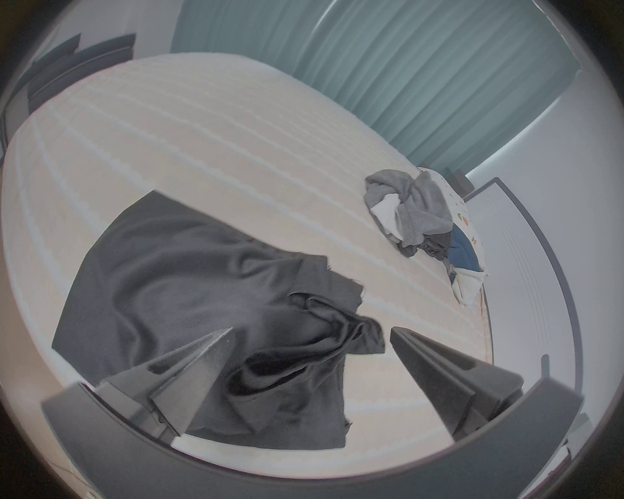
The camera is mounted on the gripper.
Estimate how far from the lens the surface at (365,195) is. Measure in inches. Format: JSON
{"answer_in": 14.6}

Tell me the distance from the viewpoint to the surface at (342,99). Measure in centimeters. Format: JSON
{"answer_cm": 103.7}

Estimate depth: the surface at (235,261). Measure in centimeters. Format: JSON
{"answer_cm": 15.7}

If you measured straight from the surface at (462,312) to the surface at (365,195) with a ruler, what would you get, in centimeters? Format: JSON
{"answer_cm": 50.0}

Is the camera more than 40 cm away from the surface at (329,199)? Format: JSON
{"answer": false}

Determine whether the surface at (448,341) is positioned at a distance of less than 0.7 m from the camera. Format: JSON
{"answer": true}

